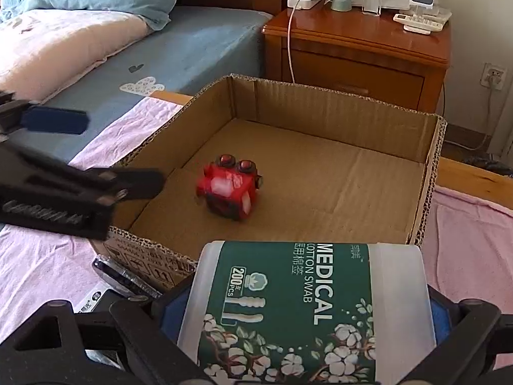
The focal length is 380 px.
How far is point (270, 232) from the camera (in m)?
0.32
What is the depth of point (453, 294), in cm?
29.9
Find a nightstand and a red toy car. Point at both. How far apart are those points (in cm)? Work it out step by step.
Nightstand: pixel (360, 53), depth ≈ 86.3 cm
Red toy car: pixel (228, 185), depth ≈ 32.0 cm
Gap across the image ≈ 38.6 cm
Depth gap = 86.3 - 32.0 = 54.3 cm
Straight-line distance = √(gap across the image² + depth gap²) = √(38.6² + 54.3²) = 66.6 cm
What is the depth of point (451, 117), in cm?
130.9
